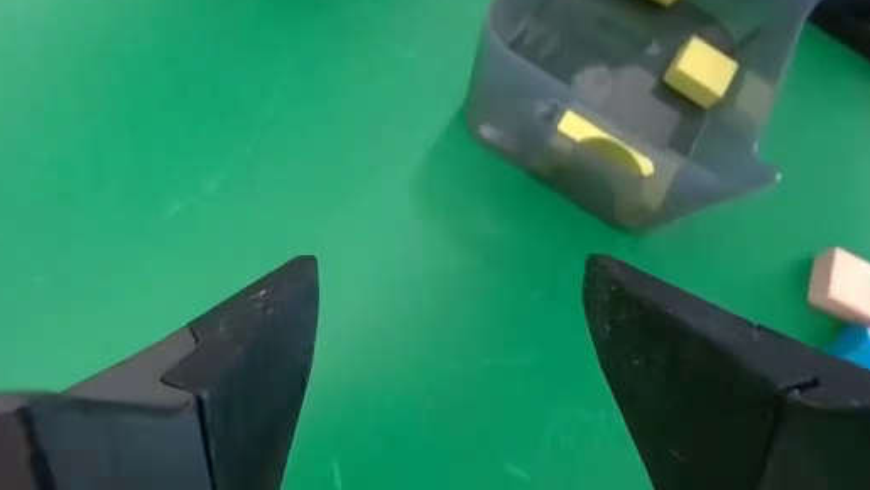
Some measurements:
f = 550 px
How far forward along the gripper's axis does the blue block sit relative to the gripper's fingertips? Use a full sentence.
Moving straight along its axis, the tool tip reaches the level of the blue block after 12.4 centimeters.
What's the horizontal offset of the blue block from the tool tip in this view? Use a full sentence.
The lateral shift required before the jaws line up with the blue block is 21.3 centimeters right.
wrist view, how much up or down to line the jaws with the blue block? Use a full sentence.
The up/down offset of the blue block from the tool axis, in the end effector's frame, is 10.5 centimeters down.
